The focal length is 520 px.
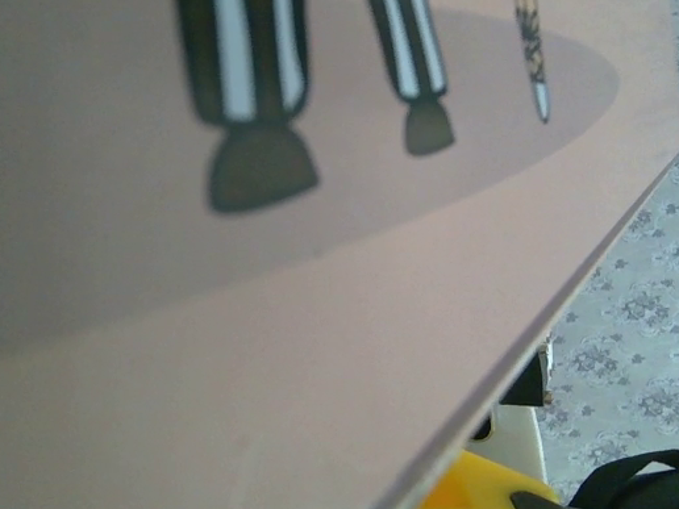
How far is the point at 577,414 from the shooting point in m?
0.649

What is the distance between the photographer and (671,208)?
62.6 cm

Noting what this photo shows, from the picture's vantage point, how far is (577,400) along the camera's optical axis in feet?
2.133

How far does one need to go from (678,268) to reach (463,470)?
67.2 centimetres

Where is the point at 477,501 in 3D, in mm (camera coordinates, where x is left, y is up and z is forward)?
(-16, -29, 62)

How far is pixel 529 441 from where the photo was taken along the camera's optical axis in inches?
7.58

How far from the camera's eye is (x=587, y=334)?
649 mm

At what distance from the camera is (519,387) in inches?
7.46

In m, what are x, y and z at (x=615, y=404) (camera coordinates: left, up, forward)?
(-0.333, -0.181, 0.638)

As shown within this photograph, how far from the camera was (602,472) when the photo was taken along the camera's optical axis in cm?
24.6

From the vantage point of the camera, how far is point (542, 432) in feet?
2.162

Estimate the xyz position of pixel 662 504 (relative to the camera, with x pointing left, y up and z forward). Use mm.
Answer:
(-136, -105, 224)

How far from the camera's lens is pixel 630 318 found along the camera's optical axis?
63.6 cm
